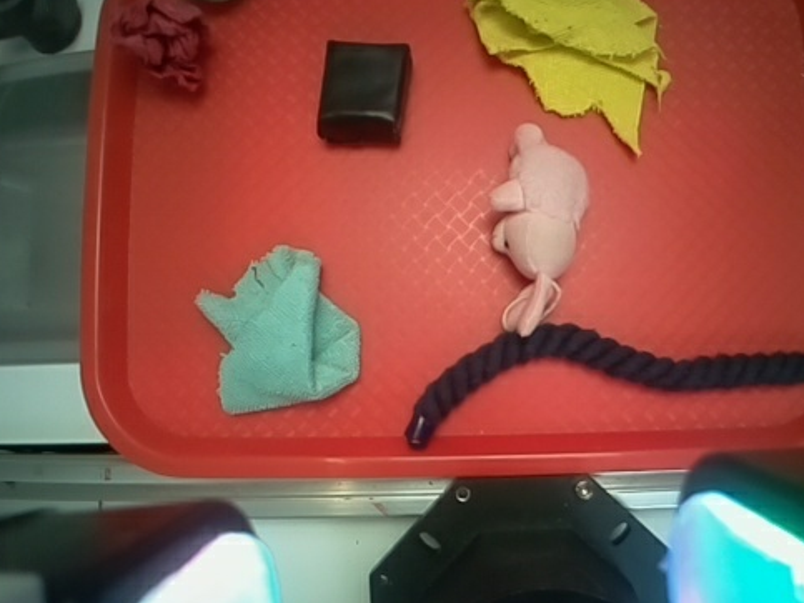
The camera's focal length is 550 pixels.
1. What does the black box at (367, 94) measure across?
4.1 centimetres.
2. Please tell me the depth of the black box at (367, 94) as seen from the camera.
25.9 centimetres.
